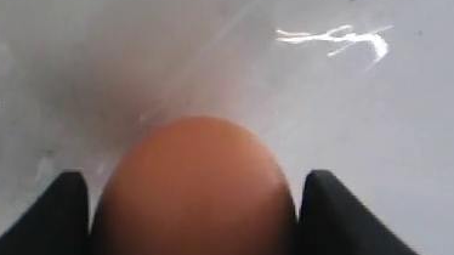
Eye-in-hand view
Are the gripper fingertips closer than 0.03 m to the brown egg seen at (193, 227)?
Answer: Yes
